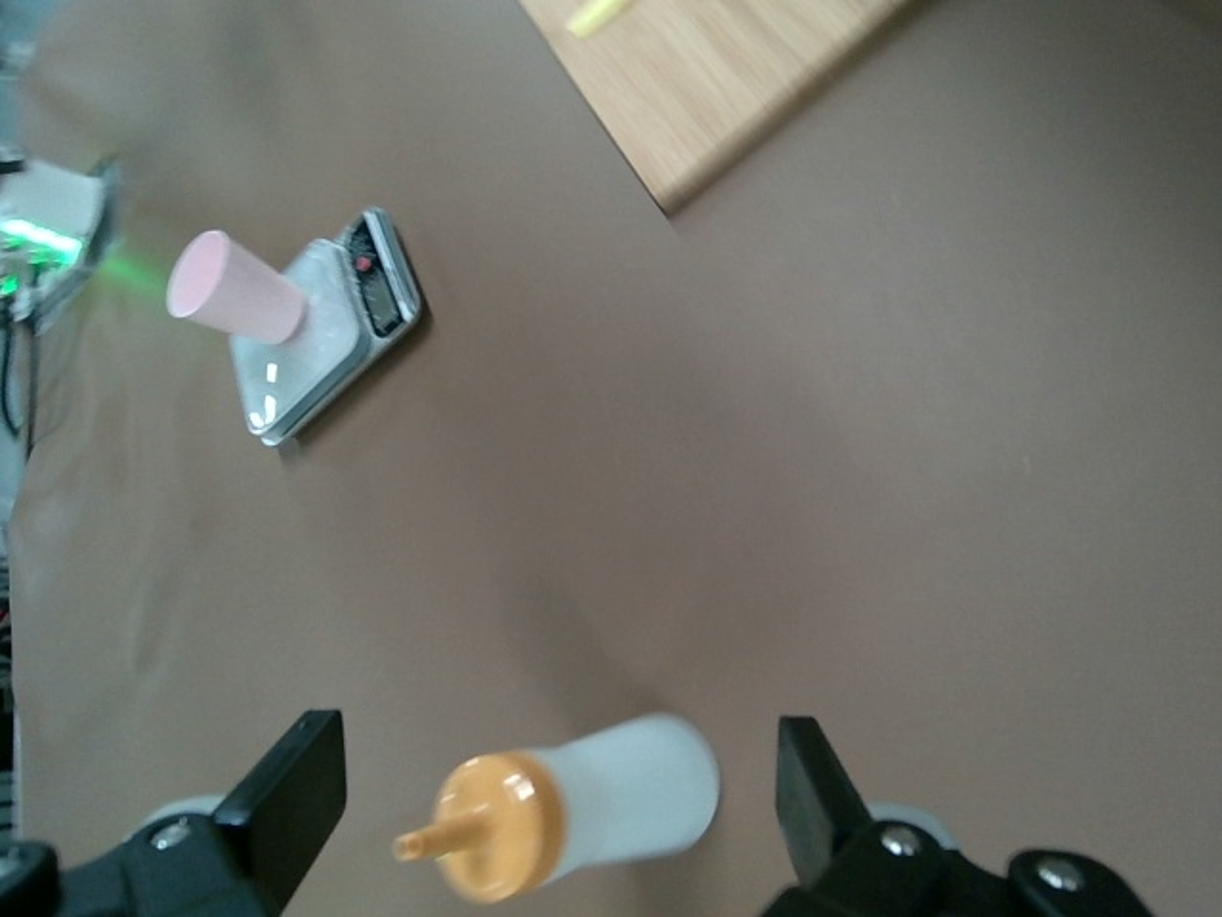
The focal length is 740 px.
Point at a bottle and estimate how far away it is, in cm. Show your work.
Location: (564, 810)
Edge pixels: (539, 749), (573, 870)
Apparent size = √((573 - 539)² + (870 - 749)²) = 126 px
True size ≈ 5.2 cm
Distance = focal length · true size / apparent size = 740 · 5.2 / 126 = 30.5 cm
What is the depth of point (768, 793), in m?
0.388
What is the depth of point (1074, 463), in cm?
35.3
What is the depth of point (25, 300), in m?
1.038
